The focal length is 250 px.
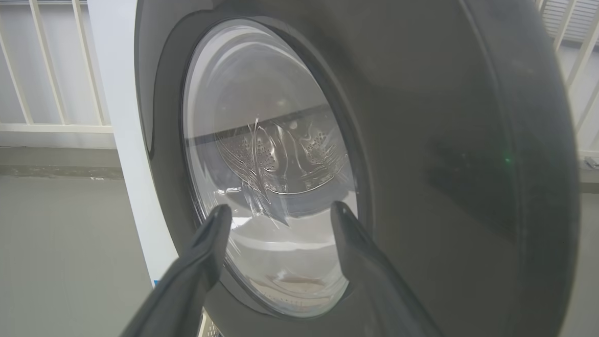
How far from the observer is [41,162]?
3.503 ft

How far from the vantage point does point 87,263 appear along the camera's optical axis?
27.28 inches

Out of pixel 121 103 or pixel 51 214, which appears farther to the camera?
pixel 51 214

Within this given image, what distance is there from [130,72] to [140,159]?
0.463 ft

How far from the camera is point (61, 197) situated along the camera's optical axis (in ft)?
3.17

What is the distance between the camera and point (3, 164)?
1024 millimetres

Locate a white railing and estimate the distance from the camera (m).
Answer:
(22,125), 1.033 m

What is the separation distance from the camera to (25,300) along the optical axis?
56.7cm

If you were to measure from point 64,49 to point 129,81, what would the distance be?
987 mm

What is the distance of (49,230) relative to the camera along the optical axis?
792 mm

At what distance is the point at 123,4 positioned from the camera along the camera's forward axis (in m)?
0.32

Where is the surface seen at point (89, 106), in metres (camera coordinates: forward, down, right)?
(1.065, -0.279, -0.940)

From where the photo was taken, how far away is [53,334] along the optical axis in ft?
1.67

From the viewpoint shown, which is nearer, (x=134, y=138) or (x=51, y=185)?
(x=134, y=138)

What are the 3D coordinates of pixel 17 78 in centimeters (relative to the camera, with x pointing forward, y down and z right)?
(95.8, -38.3, -119.5)

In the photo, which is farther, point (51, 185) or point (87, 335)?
point (51, 185)

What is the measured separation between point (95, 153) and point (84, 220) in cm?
49.3

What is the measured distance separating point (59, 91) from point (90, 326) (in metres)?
1.02
